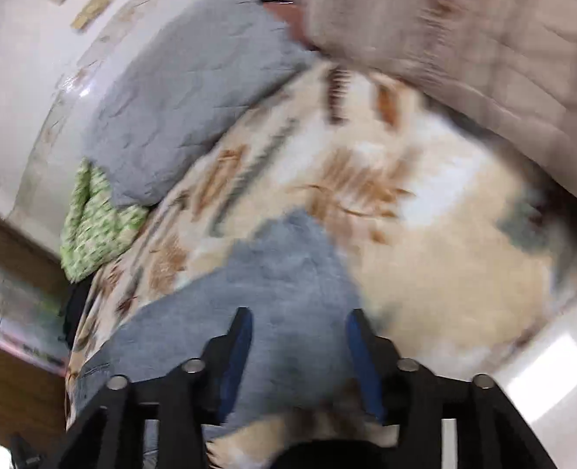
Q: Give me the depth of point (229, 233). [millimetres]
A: 361 millimeters.
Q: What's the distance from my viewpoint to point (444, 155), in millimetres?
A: 204 millimeters.
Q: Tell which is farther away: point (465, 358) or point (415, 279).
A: Point (415, 279).
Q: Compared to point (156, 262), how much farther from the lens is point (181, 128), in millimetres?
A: 86 millimeters.
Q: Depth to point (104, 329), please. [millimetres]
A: 517 millimeters.
